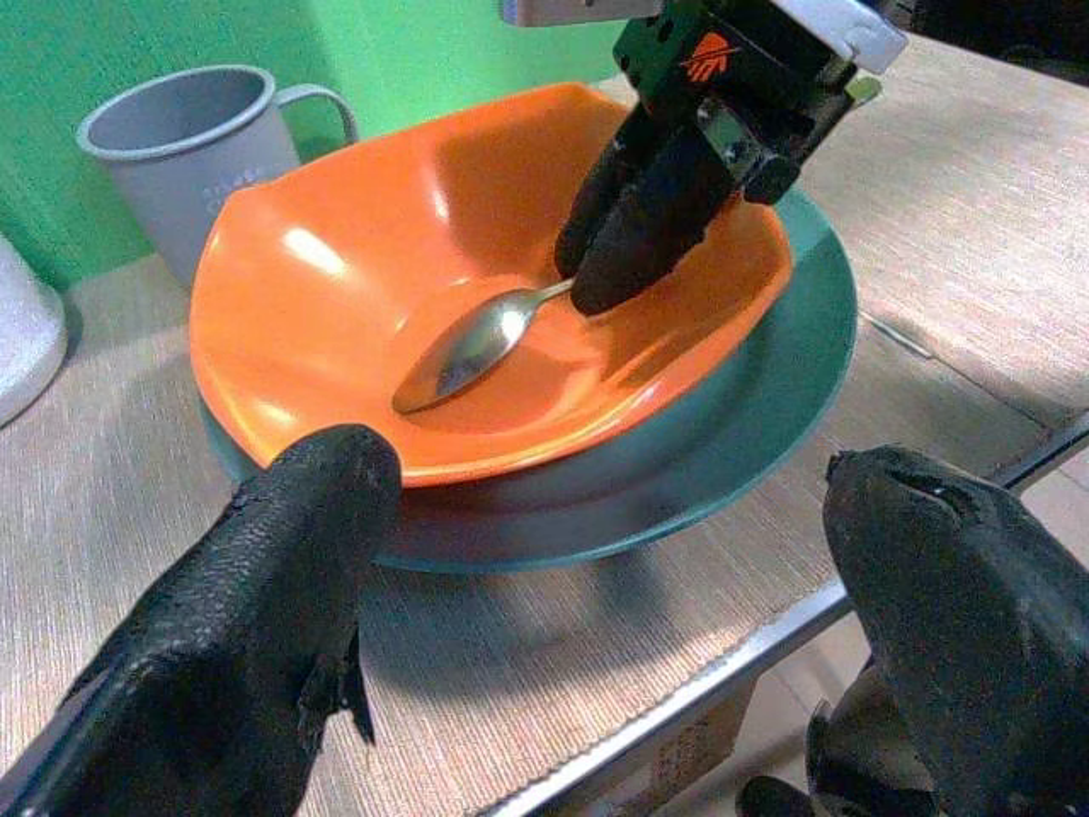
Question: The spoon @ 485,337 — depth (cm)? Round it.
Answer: 25 cm

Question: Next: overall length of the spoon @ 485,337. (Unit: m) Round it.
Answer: 0.07 m

